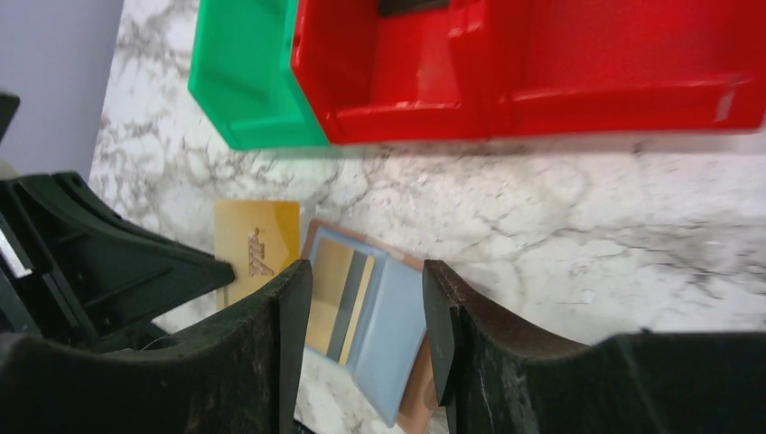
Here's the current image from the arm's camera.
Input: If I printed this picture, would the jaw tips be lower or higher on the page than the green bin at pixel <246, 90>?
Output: lower
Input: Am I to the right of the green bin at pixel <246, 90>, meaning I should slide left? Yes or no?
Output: yes
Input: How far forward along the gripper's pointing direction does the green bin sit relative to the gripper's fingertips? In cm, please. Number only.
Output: 23.6
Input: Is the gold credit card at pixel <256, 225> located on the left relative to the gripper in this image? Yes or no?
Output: yes
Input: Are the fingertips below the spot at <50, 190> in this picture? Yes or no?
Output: yes
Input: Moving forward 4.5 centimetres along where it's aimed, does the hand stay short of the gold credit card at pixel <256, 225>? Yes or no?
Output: yes
